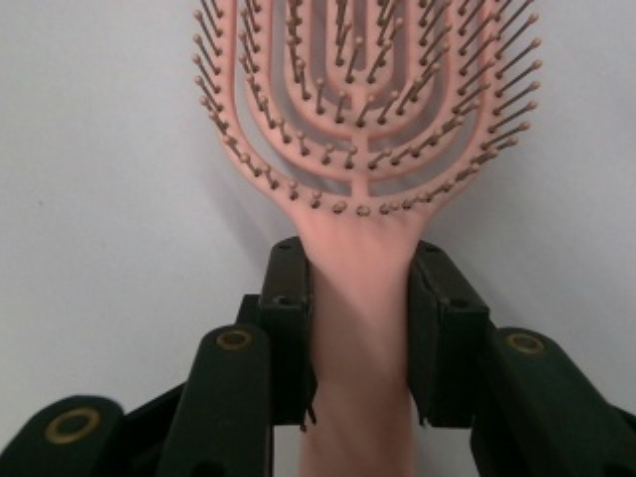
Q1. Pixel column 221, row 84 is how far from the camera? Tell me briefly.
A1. Maybe 7.9 cm.

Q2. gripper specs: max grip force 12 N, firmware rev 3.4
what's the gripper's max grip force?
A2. 12 N

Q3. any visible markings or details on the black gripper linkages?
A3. Yes, there are brass-coloured rings at the joints.

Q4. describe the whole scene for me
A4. A black two-jaw gripper is closed around the handle of a pink hairbrush with an open, slotted head and rows of ball-tipped bristles. The brush is in front of a plain pale grey background, and the top of its head is cut off by the frame. Nothing else is in view.

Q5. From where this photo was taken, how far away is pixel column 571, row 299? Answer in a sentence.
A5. It's roughly 12.2 cm from the lens.

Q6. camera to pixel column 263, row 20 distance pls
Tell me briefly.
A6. About 7.7 cm.

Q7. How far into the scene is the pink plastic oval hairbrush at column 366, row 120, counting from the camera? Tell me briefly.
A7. About 7.5 cm.

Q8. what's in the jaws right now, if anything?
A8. a pink hairbrush, by its handle

